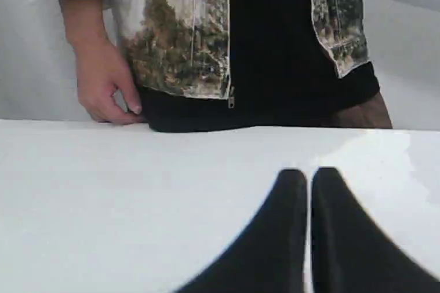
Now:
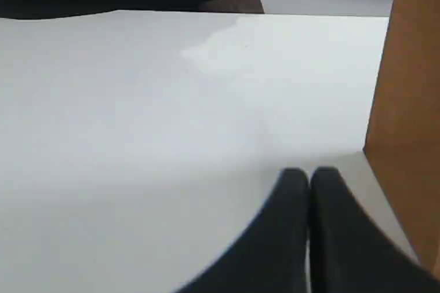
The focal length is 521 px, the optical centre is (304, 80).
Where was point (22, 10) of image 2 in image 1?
[187, 121]
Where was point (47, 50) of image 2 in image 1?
[205, 158]
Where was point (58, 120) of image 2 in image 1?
[216, 226]
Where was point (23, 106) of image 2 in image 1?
[186, 212]
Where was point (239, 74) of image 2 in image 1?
[379, 187]
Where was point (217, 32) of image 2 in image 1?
[356, 143]
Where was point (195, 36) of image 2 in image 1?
[335, 147]
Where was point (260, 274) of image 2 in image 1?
on the gripper
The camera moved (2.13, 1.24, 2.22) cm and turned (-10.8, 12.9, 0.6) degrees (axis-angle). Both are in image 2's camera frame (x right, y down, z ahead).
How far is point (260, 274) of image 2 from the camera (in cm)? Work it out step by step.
Same point in image 1: it moves with the camera, so can't triangulate
Depth by eye: about 7.3 cm
